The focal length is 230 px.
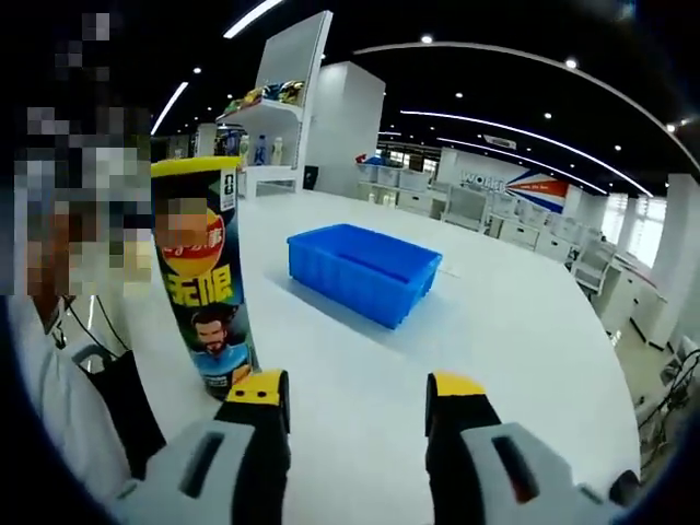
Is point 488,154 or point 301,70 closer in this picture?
point 301,70

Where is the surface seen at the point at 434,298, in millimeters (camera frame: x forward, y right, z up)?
(399, 132, -62)

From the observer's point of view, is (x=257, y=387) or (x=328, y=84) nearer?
(x=257, y=387)

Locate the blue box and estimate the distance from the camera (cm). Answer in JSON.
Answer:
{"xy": [364, 271], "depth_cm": 30.0}

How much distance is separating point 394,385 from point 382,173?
2.739 m

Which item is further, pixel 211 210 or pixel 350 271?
pixel 350 271

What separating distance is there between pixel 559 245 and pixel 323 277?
2.400m

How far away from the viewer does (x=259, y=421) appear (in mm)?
61

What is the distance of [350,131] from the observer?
2858 millimetres

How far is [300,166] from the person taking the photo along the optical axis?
125.6cm

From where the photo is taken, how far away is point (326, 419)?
0.174m

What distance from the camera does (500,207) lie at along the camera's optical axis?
77.44 inches

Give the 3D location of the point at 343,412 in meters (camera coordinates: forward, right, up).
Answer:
(0.183, -0.017, -0.139)

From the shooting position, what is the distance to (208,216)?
107 mm

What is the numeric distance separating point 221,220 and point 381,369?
0.217m

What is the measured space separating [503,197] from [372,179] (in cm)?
157.9

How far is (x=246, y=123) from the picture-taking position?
1.209 metres

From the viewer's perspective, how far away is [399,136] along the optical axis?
5.467m
